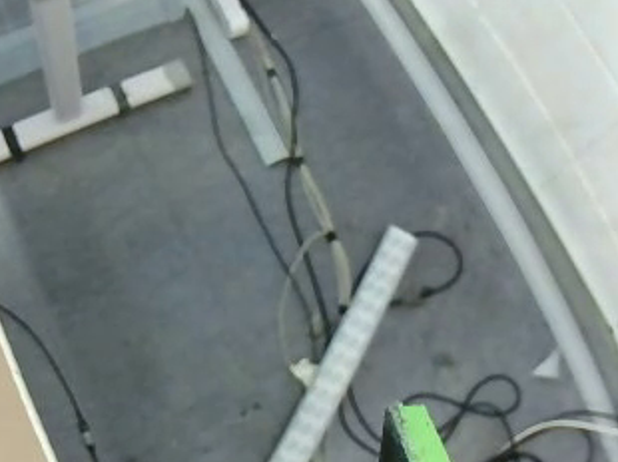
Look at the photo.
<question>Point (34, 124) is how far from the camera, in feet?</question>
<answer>approx. 4.4 feet</answer>
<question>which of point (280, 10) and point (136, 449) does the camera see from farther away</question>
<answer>point (280, 10)</answer>
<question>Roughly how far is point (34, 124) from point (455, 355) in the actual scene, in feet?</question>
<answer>approx. 3.1 feet</answer>
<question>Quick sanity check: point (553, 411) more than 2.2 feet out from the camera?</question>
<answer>yes</answer>
